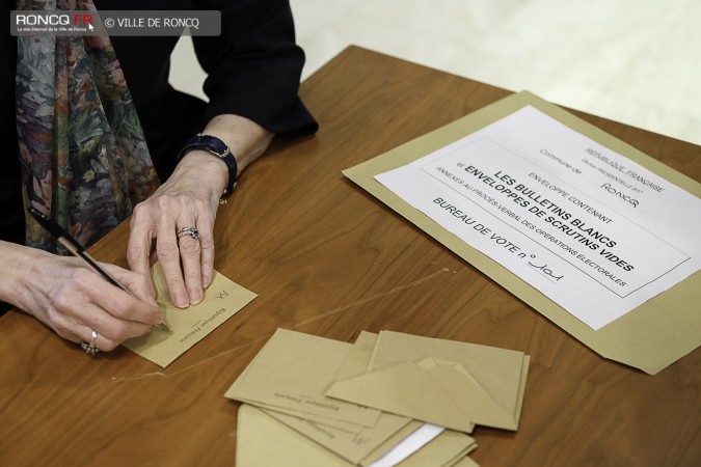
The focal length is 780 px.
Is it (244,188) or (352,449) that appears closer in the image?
(352,449)

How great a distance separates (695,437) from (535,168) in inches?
17.7

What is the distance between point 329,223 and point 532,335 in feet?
0.99

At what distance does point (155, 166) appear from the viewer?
53.1 inches

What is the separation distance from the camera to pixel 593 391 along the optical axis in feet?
2.64

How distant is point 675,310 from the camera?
0.88 m

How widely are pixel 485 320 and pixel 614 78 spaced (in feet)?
6.47

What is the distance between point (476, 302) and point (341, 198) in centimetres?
25

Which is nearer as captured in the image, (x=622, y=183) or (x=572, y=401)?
(x=572, y=401)

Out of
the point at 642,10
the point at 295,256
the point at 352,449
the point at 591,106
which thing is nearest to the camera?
the point at 352,449

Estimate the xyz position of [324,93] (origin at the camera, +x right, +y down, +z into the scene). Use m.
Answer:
(-0.04, -0.23, 1.28)

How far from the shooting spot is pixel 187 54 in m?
2.80

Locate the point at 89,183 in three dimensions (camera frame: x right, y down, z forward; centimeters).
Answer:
(-40, -8, 119)

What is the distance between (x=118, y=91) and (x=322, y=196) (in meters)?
0.37

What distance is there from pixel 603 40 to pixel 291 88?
1.92 meters

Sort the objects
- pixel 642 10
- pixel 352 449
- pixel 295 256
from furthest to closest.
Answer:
pixel 642 10, pixel 295 256, pixel 352 449

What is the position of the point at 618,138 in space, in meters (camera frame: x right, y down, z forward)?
(0.40, -0.14, 1.16)

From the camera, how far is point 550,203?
3.39 ft

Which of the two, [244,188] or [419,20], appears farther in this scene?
[419,20]

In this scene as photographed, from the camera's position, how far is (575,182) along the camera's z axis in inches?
42.2

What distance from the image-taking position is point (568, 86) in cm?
258

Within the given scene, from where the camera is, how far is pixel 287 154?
1155mm

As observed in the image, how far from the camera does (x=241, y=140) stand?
3.73ft
